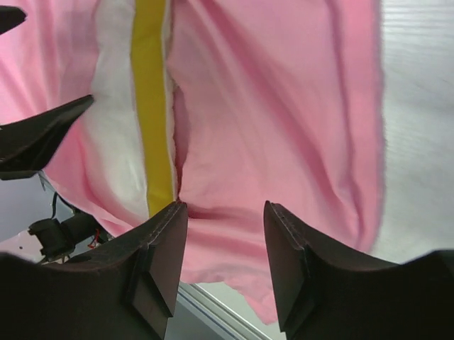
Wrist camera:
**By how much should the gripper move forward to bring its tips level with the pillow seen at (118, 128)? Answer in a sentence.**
Moving straight along its axis, the tool tip reaches the level of the pillow seen at (118, 128) after 16 centimetres.

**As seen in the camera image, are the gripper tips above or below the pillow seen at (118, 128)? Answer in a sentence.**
In the camera image, the gripper tips are below the pillow seen at (118, 128).

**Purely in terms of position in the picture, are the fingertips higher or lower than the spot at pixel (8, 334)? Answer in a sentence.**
The fingertips are higher in the picture.

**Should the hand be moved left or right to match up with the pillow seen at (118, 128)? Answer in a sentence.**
To reach the pillow seen at (118, 128), the hand has to go left.

